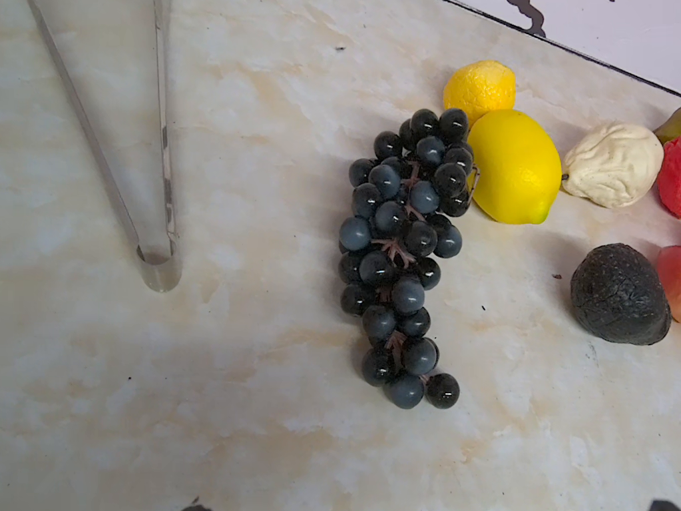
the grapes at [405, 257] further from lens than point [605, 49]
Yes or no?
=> No.
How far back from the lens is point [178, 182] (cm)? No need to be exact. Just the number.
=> 28
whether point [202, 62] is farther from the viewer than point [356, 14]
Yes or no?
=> No.
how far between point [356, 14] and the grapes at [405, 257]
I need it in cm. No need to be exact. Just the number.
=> 25
